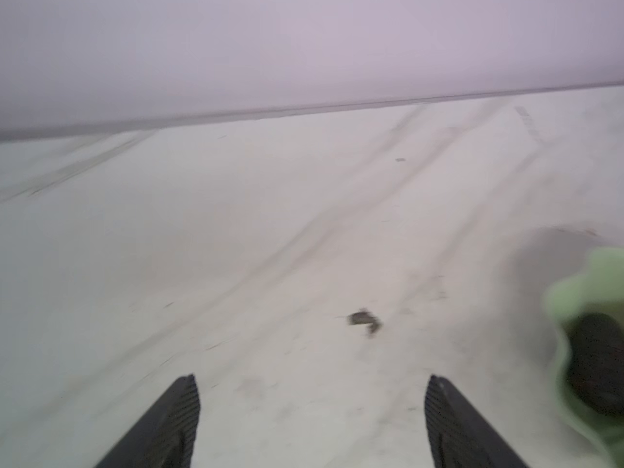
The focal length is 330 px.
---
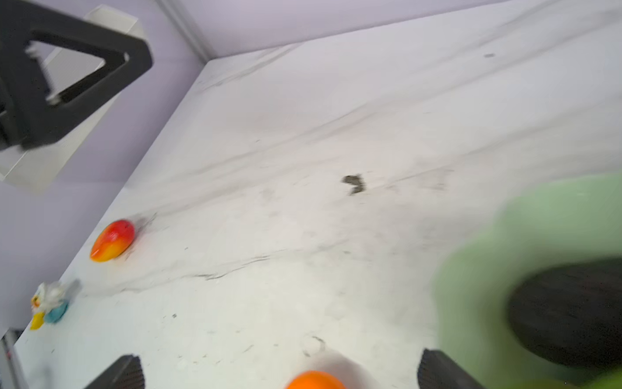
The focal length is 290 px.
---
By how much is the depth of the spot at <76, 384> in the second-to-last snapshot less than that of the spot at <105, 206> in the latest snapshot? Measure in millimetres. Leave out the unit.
321

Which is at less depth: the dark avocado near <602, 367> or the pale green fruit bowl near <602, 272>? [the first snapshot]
dark avocado

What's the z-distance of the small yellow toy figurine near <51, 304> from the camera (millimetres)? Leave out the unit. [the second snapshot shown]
443

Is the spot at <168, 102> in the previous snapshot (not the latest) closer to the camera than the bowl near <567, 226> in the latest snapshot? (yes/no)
no

